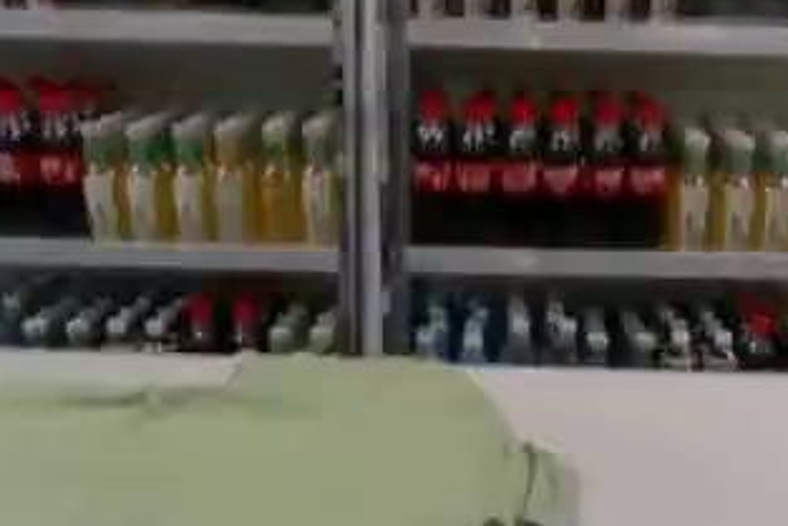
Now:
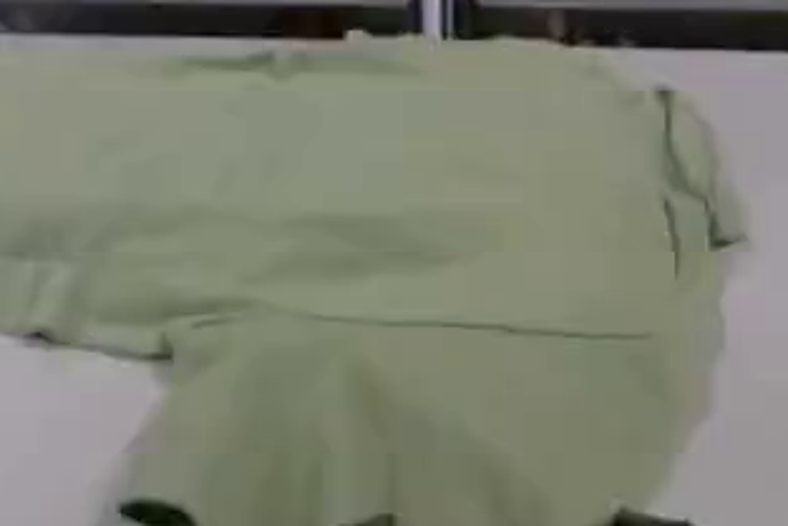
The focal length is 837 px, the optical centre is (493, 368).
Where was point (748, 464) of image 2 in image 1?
out of view
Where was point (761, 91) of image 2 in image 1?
[640, 429]
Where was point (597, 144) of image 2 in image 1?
[455, 515]
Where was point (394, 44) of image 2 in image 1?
[282, 365]
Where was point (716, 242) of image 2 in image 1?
out of view
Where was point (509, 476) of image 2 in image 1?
out of view
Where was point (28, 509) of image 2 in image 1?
out of view
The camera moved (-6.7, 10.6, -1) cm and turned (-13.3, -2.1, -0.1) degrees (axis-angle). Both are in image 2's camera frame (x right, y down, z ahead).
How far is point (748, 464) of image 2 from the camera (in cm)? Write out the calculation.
Same point in image 1: out of view, so can't triangulate
Estimated depth ≈ 26.3 cm
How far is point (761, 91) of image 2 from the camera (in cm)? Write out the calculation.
Same point in image 1: (640, 429)
Lens distortion: small
Without the rotation = (640, 429) rotated by (13.3, 2.1, 0.1) degrees = (674, 233)
Parallax in y = 233 - 91 = 142 px
Pixels from centre = 233 - 368 = -135 px
Depth = (focal length · move down - pixels from centre · move ahead) / parallax = (837 · 10.6 - (-135) · (-1)) / 142 = (8872.2 - 135) / 142 = 8737.2 / 142 = 61.5 cm
